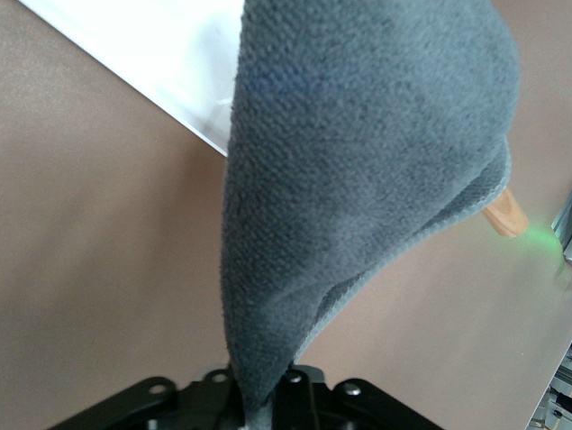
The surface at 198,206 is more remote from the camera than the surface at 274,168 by 12.6 cm.
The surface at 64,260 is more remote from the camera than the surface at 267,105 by 10.2 cm.
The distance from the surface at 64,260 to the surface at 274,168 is 15.3 cm.
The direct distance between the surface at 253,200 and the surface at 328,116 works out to 2.8 cm.
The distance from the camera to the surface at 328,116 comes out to 8.4 cm.
